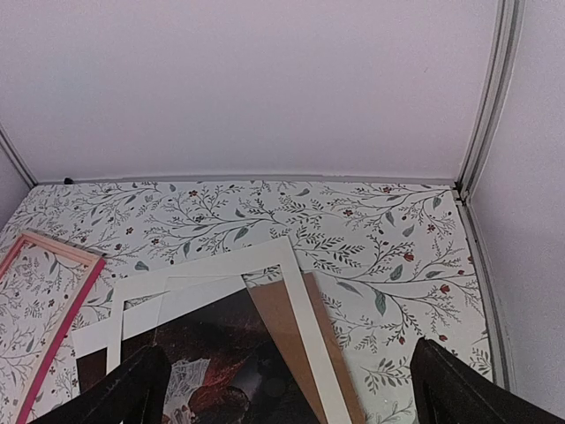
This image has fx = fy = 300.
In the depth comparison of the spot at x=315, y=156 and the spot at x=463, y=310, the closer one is the spot at x=463, y=310.
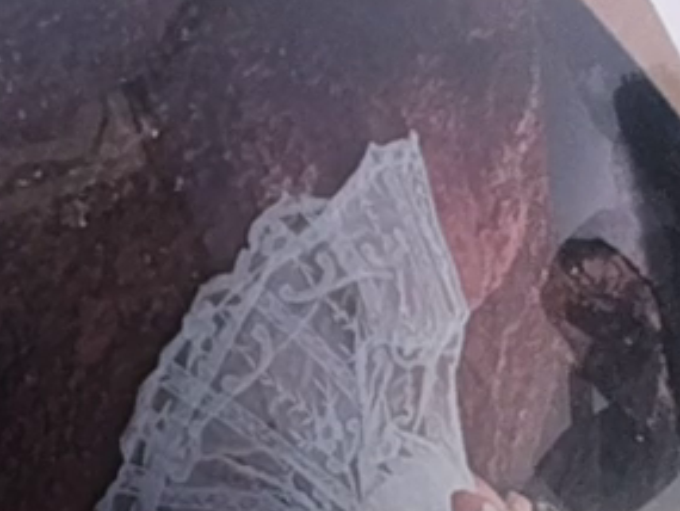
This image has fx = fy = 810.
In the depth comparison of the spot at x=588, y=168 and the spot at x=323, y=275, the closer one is the spot at x=323, y=275.
